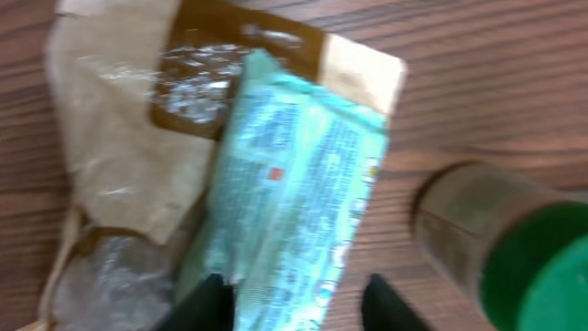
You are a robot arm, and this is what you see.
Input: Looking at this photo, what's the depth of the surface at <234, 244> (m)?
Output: 0.14m
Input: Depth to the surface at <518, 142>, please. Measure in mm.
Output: 208mm
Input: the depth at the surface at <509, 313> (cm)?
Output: 14cm
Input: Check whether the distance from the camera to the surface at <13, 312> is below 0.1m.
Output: no
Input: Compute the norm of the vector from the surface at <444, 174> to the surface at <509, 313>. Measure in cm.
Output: 9cm
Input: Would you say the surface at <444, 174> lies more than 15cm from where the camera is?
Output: yes
